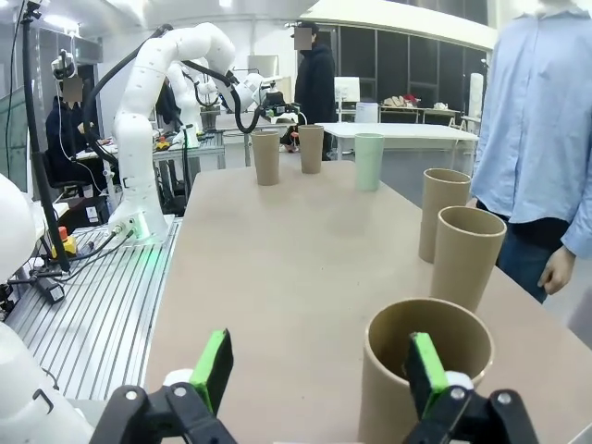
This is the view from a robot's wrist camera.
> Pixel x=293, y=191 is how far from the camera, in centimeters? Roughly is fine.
94 centimeters
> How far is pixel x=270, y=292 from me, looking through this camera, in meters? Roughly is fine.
0.51 meters
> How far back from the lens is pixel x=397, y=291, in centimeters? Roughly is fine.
50 centimeters
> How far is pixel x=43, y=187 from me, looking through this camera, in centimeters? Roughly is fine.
54 centimeters
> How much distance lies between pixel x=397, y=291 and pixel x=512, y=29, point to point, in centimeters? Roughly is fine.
76 centimeters
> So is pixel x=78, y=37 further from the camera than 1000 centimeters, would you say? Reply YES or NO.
NO
